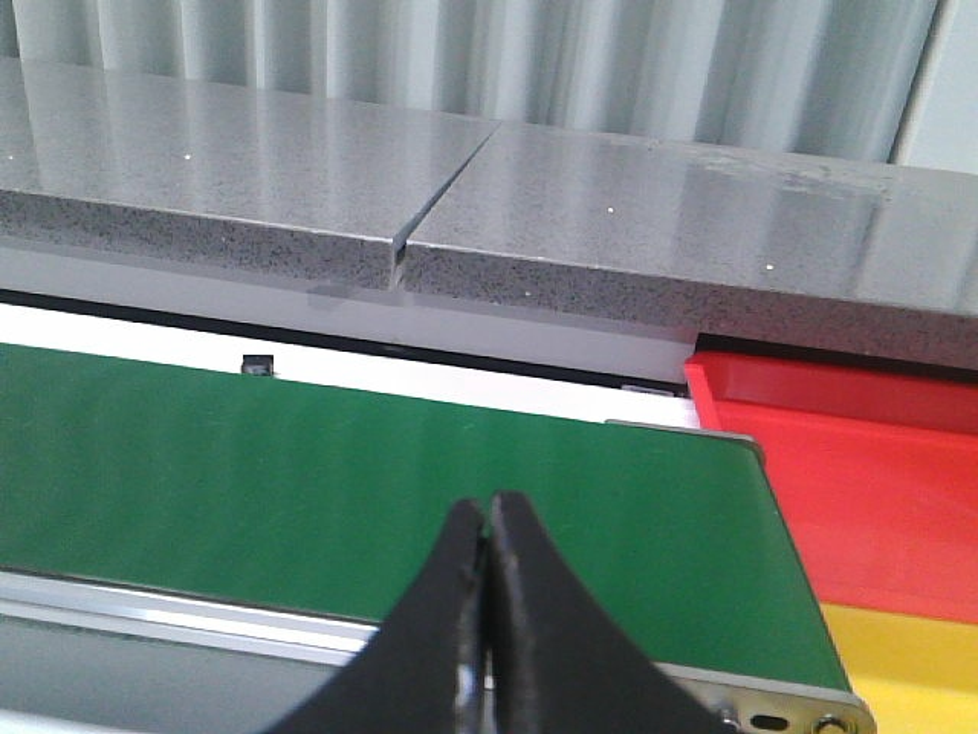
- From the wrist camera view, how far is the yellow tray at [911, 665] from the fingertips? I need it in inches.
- 11.8 inches
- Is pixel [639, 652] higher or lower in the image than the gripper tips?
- lower
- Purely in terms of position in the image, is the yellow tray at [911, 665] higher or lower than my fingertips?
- lower
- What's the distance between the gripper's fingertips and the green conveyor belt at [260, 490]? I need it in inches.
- 8.4 inches
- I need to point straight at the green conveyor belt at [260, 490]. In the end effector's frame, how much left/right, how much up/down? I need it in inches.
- left: 3.7 inches; down: 3.5 inches
